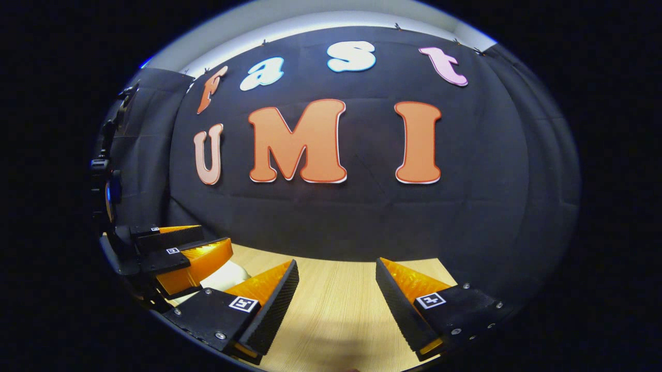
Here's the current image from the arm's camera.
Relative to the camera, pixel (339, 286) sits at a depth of 0.465m.
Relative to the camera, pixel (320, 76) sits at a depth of 0.444m.
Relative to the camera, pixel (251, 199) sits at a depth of 0.598m.
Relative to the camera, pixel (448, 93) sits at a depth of 0.365m.
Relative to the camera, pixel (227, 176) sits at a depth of 0.593m.
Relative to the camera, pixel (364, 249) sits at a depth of 0.578m.
